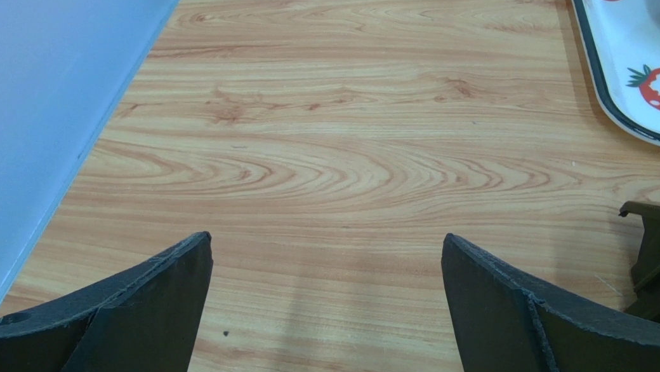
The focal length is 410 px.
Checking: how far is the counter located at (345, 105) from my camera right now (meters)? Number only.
0.323
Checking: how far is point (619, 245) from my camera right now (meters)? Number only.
0.234
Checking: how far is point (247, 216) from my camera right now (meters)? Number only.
0.278
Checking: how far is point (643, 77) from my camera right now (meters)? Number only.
0.293
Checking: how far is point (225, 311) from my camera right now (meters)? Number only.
0.243
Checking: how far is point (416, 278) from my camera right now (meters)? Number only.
0.239
